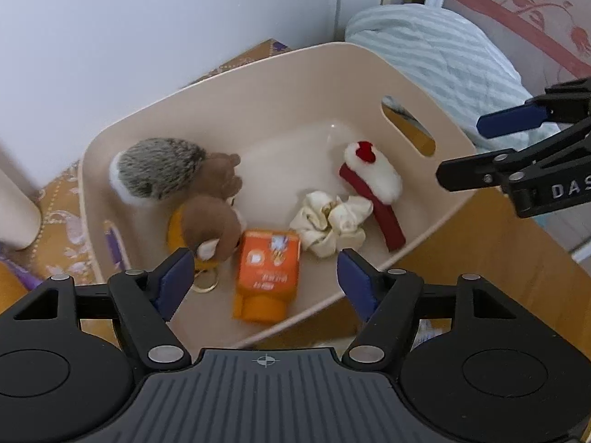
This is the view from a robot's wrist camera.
the orange pack located at <268, 254> ↔ the beige bin located at <291, 110> distance - 16.3 cm
the orange pack located at <268, 254> width (real) - 4.9 cm
the orange pack located at <268, 254> end-to-end length - 7.8 cm
